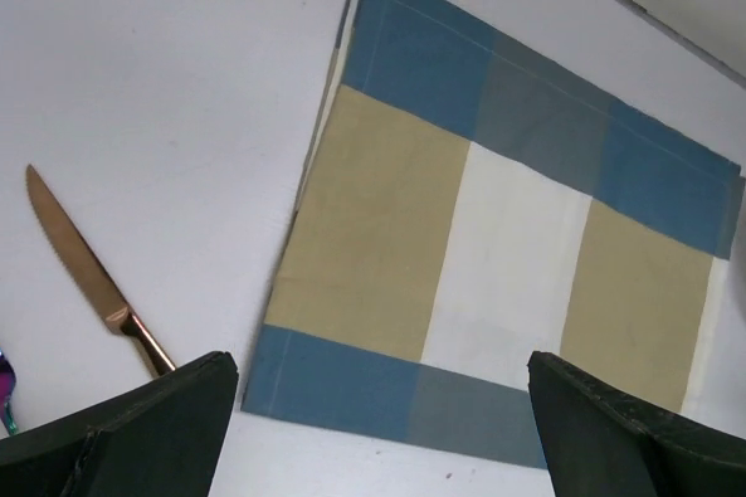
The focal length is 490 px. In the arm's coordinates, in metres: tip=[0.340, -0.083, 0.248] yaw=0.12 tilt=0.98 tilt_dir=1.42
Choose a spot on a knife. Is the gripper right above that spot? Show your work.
Knife: pixel (71, 245)
Spot straight below the gripper: (275, 342)
Offset right in the picture ≈ -0.132 m
Offset up in the picture ≈ 0.064 m
Picture right, in the arm's axes = (cos(yaw), sin(yaw)) = (cos(0.12), sin(0.12)) = (0.993, 0.120)
Picture up, in the arm's axes = (-sin(yaw), cos(yaw)) = (-0.120, 0.993)
Move = offset right × picture right + offset up × picture up = -0.132 × (0.993, 0.120) + 0.064 × (-0.120, 0.993) = (-0.139, 0.048) m
New position = tip + move = (0.340, -0.083) + (-0.139, 0.048) = (0.201, -0.035) m
Distance to move = √((-0.139)² + 0.048²) = 0.147 m
Lined up (within 0.02 m)? 0.147 ≥ 0.02, so no
